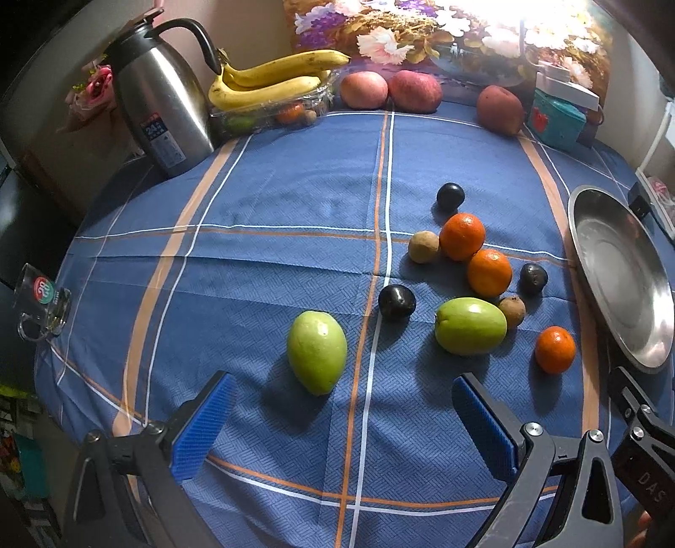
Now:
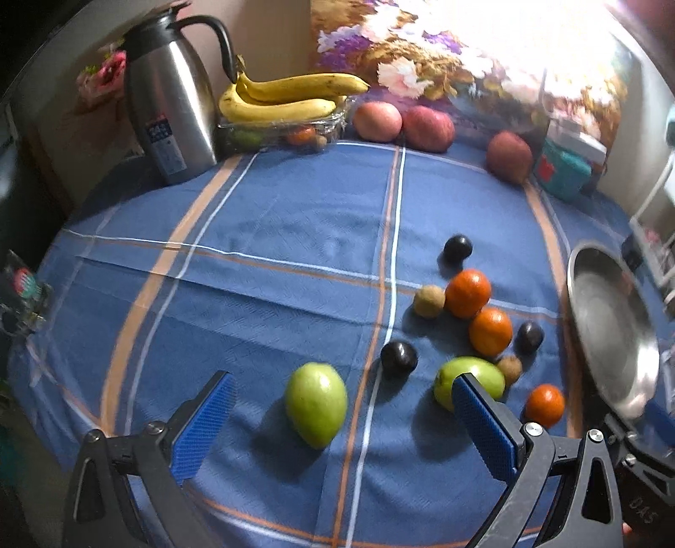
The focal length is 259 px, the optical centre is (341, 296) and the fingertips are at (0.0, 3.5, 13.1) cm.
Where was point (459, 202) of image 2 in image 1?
[451, 156]
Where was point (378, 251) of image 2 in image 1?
[371, 207]
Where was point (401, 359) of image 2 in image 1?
[398, 302]
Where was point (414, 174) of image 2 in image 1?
[404, 134]
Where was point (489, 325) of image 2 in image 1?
[485, 263]
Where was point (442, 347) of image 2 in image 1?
[440, 291]
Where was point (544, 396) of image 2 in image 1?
[553, 337]
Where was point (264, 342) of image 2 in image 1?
[268, 300]
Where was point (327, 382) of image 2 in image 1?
[325, 328]
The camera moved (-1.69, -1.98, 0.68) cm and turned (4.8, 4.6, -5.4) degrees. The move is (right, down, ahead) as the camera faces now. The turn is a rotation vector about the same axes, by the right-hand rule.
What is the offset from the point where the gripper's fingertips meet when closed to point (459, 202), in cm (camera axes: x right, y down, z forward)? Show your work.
In image 1: (451, 156)
Lens distortion: too large to triangulate
Depth by eye ≈ 25.9 cm
Right of the camera ≈ 13.3 cm
Down from the camera ≈ -10.6 cm
Offset = (right, down, depth) − fingertips = (13.3, -10.6, 25.9) − (0.0, 3.5, 13.1) = (13.3, -14.1, 12.8) cm
Between the fingers? no
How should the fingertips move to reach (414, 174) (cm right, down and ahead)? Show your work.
In image 1: (404, 134)
Lens distortion: too large to triangulate
Depth by eye ≈ 28.3 cm
Right of the camera ≈ 8.9 cm
Down from the camera ≈ -15.0 cm
Offset = (right, down, depth) − fingertips = (8.9, -15.0, 28.3) − (0.0, 3.5, 13.1) = (8.9, -18.5, 15.2) cm
Between the fingers? no
